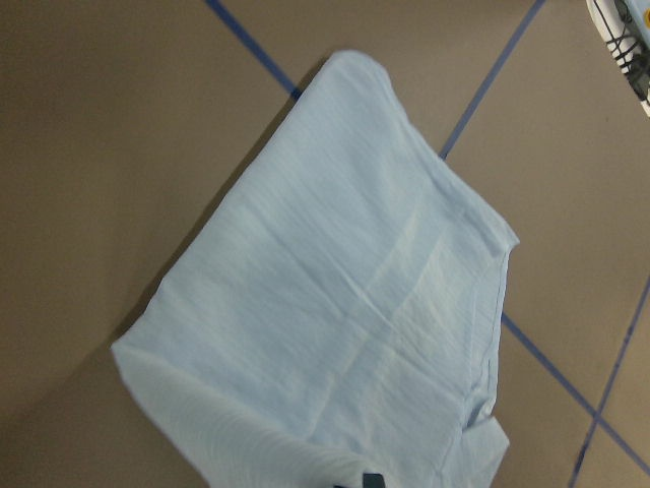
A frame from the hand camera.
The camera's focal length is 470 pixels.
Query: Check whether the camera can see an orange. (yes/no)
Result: no
